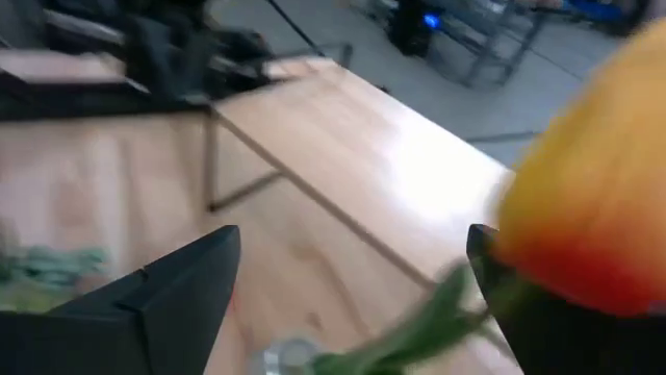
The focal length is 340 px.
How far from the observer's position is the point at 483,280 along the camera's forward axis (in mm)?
98

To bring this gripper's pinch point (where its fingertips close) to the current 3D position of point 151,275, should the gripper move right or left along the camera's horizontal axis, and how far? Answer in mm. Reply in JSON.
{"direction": "left", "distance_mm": 49}

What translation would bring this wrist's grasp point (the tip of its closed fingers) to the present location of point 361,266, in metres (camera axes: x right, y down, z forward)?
(0.025, 0.078, 0.290)

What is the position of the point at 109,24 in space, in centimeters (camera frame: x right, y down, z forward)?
(-18.2, -13.1, 27.5)

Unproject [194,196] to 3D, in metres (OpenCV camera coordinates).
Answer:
(-0.166, 0.015, 0.409)

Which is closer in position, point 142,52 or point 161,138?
point 142,52

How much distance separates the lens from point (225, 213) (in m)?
0.403

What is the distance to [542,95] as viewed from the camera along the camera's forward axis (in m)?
3.392

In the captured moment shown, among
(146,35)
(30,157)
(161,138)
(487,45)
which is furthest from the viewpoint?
(487,45)

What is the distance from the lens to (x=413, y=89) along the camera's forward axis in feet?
9.050

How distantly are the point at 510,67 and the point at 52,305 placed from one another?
12.375 feet

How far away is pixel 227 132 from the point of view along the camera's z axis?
50.7 centimetres

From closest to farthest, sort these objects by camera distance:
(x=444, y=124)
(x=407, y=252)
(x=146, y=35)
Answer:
1. (x=407, y=252)
2. (x=146, y=35)
3. (x=444, y=124)

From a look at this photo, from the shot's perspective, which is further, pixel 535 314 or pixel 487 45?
pixel 487 45

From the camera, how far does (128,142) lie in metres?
0.442

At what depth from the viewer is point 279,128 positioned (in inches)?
11.97

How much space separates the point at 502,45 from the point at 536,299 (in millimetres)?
3806

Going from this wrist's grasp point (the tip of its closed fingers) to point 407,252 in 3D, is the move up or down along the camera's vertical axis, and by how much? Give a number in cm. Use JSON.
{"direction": "down", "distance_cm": 3.0}

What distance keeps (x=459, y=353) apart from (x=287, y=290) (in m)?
0.192

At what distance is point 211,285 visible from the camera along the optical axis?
3.39 inches

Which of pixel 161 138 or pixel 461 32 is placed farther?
pixel 461 32

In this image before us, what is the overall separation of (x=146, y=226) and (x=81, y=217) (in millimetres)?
64

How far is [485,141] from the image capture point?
8.043 feet

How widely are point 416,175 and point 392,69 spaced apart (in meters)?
2.852

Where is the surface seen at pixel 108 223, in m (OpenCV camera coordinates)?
(-0.235, 0.042, 0.354)

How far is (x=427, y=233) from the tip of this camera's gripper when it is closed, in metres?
0.161

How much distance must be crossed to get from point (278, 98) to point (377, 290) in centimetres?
23.4
